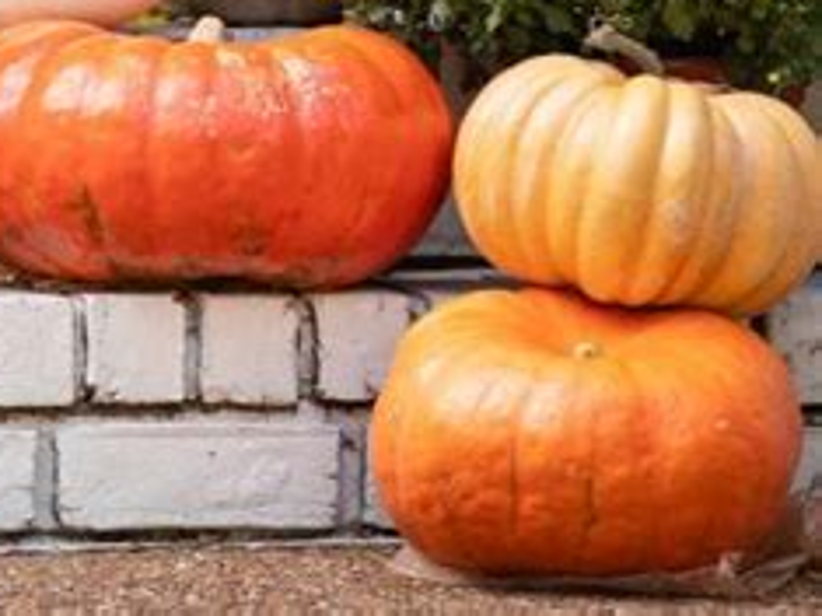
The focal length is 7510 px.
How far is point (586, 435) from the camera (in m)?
5.46
